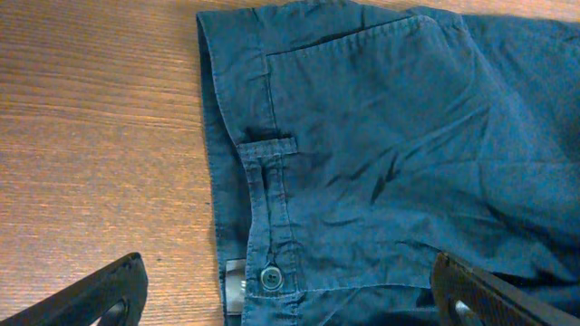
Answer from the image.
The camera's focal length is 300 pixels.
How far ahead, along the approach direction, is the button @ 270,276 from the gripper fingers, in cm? Around 8.5 cm forward.
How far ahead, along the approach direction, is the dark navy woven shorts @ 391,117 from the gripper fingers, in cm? Around 17.0 cm forward.
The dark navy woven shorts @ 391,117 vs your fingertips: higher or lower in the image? The dark navy woven shorts @ 391,117 is higher in the image.
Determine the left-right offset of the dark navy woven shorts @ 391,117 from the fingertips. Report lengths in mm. 85 mm to the right or so.
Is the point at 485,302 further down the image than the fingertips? Yes.
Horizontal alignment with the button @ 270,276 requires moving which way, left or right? Confirmed: left.
